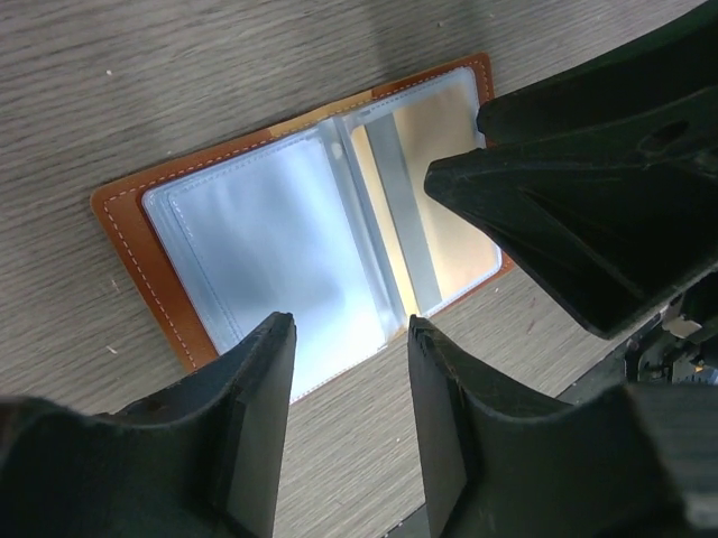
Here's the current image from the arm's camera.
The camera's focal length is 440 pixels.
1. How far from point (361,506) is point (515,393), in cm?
17.9 centimetres
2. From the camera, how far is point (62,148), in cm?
12.2 centimetres
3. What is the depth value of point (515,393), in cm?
8.0 centimetres
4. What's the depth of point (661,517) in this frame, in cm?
3.2 centimetres
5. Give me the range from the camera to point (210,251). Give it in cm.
14.4 centimetres
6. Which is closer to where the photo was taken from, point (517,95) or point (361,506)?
point (517,95)
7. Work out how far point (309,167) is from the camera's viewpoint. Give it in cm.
15.3 centimetres
